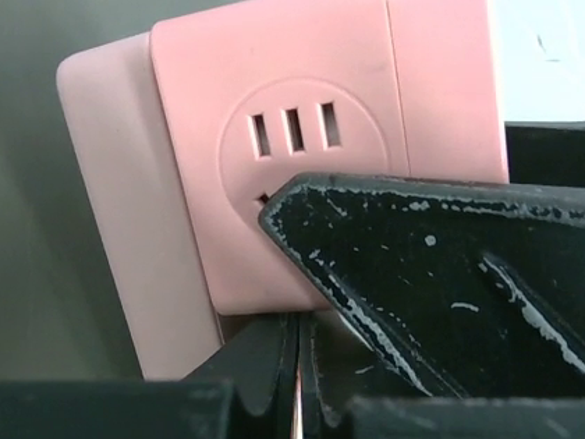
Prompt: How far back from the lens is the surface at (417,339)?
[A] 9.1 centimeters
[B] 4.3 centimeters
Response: [A]

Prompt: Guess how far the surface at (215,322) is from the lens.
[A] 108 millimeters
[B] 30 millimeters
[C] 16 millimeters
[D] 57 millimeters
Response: [A]

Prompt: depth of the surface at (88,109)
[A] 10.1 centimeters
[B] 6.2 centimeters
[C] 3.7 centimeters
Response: [A]

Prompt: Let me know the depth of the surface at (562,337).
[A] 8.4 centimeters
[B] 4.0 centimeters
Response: [A]

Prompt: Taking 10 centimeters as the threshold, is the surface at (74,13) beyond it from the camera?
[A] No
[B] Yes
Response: [B]

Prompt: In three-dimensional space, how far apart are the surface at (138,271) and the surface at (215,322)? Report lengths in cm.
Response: 1.9 centimeters.

